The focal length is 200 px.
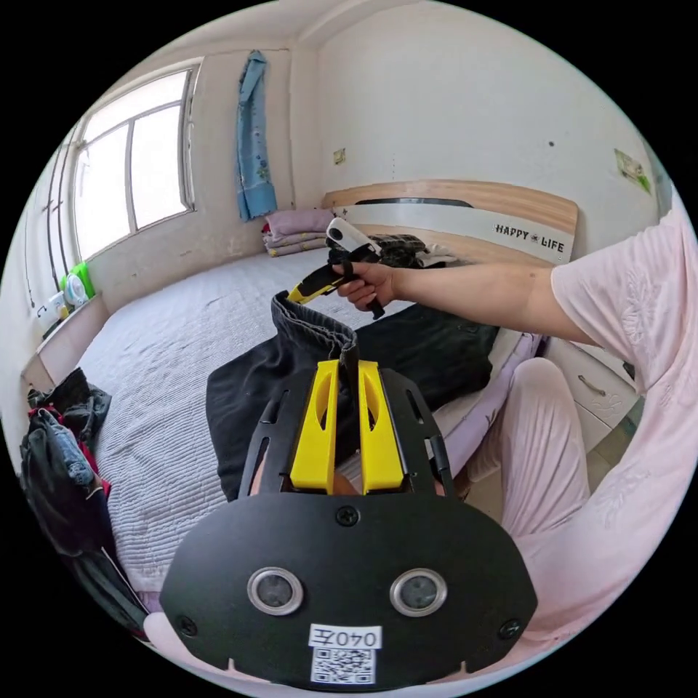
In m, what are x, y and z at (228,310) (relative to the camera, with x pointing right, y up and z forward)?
(-0.606, 0.231, 0.900)

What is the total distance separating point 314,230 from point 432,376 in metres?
2.136

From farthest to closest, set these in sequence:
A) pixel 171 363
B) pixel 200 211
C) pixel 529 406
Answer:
pixel 200 211 > pixel 171 363 > pixel 529 406

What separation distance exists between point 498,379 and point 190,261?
2.817m

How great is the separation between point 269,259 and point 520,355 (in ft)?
6.911

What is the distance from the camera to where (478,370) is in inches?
17.22

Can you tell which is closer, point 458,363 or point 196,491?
point 196,491

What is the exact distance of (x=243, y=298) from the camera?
99.7cm

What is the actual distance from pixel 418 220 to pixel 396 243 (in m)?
0.793

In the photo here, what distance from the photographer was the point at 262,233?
198.5cm

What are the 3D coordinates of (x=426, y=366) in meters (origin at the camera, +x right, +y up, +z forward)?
(0.176, -0.022, 0.456)

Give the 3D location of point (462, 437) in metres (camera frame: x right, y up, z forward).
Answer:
(0.228, -0.165, 0.364)

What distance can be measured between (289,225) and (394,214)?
1069 millimetres

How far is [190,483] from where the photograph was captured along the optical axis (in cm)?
27.1

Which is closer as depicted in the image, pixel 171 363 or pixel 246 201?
pixel 171 363

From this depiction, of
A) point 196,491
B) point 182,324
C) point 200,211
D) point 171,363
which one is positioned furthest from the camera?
point 200,211

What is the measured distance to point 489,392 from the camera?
438mm

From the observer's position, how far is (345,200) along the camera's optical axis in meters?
1.906

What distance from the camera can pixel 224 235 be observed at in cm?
186.2

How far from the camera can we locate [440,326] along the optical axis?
1.966 ft

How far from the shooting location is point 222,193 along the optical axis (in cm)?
159.7

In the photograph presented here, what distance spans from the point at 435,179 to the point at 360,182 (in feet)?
2.919

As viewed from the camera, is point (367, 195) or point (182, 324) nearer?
point (182, 324)
